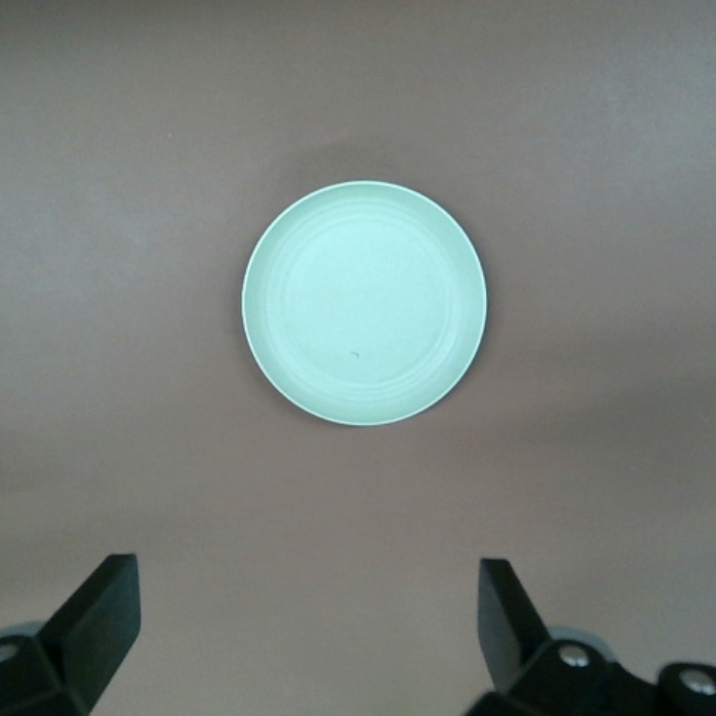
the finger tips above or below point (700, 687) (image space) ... above
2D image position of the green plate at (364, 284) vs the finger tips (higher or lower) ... higher
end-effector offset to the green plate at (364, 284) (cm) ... right 2.6, up 8.7, forward 39.8
